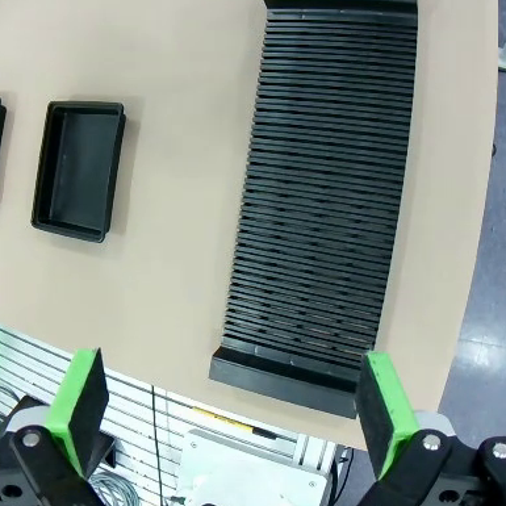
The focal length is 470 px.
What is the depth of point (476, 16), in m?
0.447
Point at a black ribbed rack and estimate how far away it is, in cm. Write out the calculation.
Position in the image: (322, 192)
Edge pixels: (246, 179), (399, 201)
Apparent span = √((399 - 246)² + (201 - 179)²) = 155 px
Actual span ≈ 17.6 cm
Distance from the camera = focal length × actual span / apparent span = 470 × 17.6 / 155 = 53.4 cm
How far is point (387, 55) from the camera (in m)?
0.472
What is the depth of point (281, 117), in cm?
52.4
